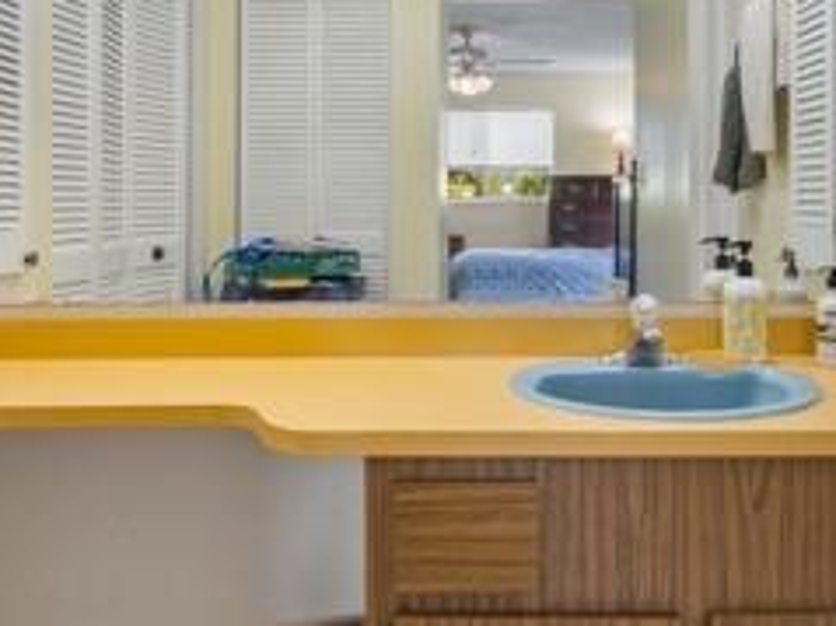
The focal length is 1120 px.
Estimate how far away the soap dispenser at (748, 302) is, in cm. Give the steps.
Edges: (745, 241), (745, 363)
Actual span ≈ 23.5 cm
Apparent span = 363 − 241 = 122 px
Depth = focal length × actual span / apparent span = 1120 × 23.5 / 122 = 215.7 cm
